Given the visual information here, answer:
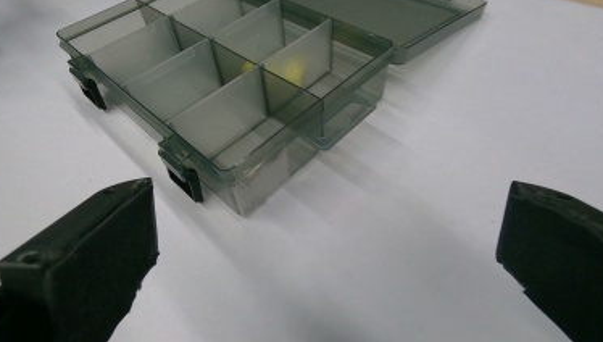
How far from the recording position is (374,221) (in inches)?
7.03

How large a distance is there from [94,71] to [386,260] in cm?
20.5

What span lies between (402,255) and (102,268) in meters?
0.134

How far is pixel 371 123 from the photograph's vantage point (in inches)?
8.79

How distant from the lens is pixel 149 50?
0.245 m

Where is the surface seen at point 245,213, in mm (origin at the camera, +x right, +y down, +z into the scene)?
(-30, 23, 186)

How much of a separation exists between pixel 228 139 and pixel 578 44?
258 millimetres

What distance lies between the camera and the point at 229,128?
208 mm

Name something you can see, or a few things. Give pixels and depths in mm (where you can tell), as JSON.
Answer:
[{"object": "yellow glow", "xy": [292, 70], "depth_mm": 224}, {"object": "box", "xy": [228, 83]}]

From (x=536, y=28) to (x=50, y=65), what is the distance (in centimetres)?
39.8

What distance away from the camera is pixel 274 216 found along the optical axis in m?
0.184

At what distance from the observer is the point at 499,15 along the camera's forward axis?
0.949 feet

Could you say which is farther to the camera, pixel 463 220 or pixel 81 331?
pixel 463 220

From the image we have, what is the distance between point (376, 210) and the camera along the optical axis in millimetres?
183

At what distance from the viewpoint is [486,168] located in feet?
0.639

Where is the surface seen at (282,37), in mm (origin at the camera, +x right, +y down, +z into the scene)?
(-15, -104, 271)

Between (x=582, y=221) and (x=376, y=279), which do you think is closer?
(x=582, y=221)
